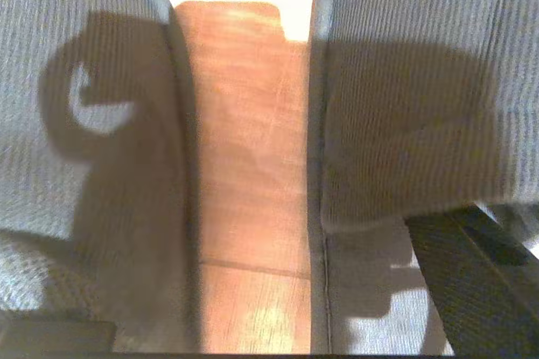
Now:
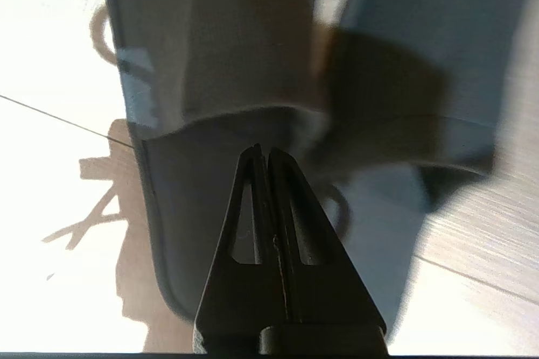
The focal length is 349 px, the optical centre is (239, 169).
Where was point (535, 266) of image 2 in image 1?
out of view
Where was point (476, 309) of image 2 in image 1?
out of view
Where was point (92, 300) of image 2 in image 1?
out of view
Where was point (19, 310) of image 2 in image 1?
out of view
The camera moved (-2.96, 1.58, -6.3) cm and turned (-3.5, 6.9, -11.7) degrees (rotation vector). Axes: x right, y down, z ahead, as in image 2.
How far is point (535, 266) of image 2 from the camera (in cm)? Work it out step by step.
Match in image 1: out of view, so can't triangulate
Depth ≈ 25.9 cm
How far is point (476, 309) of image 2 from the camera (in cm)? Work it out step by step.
Match in image 1: out of view, so can't triangulate
Depth ≈ 25.8 cm
